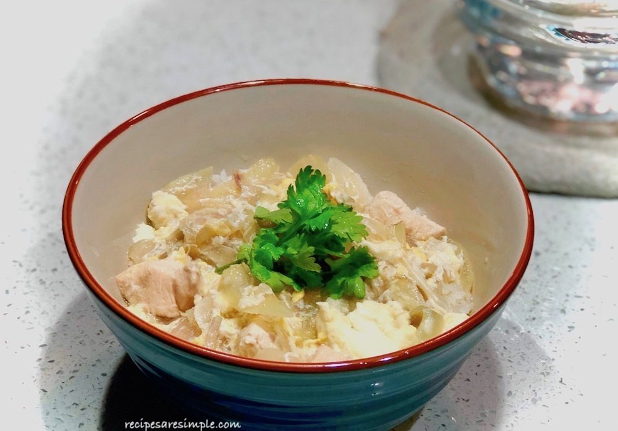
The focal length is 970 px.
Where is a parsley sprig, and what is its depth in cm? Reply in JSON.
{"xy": [309, 242], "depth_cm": 32.4}
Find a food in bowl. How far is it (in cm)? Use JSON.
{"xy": [293, 264], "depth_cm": 32.0}
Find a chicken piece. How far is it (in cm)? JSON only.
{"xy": [160, 286], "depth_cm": 31.8}
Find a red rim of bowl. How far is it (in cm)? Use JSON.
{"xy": [274, 364], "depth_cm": 26.2}
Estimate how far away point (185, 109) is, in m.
0.36
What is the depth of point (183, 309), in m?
0.32
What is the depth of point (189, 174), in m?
0.37
